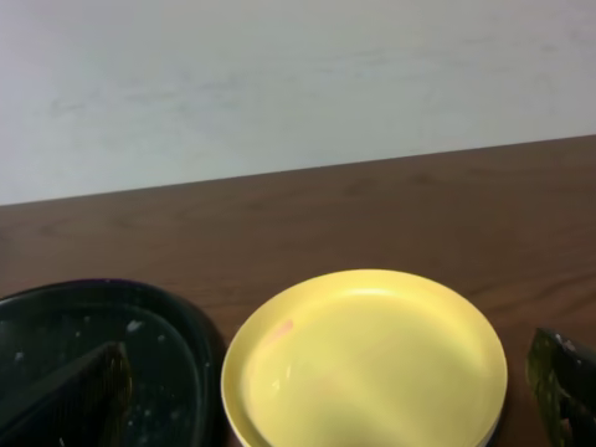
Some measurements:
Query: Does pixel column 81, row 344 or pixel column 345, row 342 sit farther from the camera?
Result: Pixel column 81, row 344.
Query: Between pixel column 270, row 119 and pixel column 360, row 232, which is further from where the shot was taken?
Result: Pixel column 270, row 119.
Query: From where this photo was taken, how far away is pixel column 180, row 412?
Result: 280 mm.
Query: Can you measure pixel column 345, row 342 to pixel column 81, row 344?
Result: 234 mm.
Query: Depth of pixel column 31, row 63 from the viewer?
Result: 571 mm.
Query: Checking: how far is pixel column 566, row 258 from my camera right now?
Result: 355 mm.
